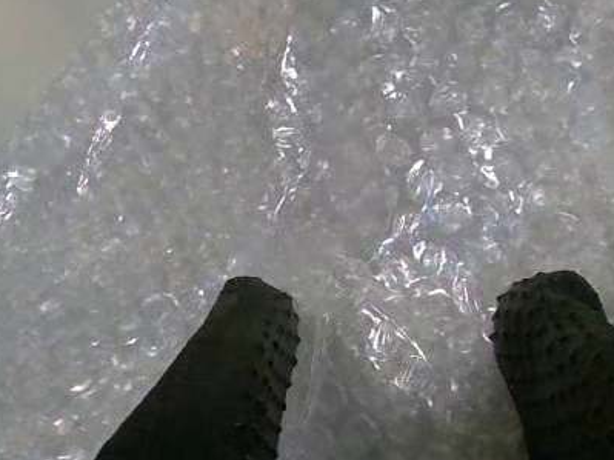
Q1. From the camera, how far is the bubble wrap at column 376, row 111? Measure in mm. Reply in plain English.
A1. About 118 millimeters from the camera.

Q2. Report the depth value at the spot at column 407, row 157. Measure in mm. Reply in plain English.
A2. 113 millimeters or so.

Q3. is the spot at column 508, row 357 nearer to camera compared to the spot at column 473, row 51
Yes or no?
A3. Yes.

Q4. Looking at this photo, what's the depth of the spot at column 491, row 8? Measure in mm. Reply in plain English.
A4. Somewhere near 114 millimeters.

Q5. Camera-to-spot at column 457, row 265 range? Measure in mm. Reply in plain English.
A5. I'd say 105 millimeters.

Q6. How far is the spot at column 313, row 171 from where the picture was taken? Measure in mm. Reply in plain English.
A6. Approximately 121 millimeters.

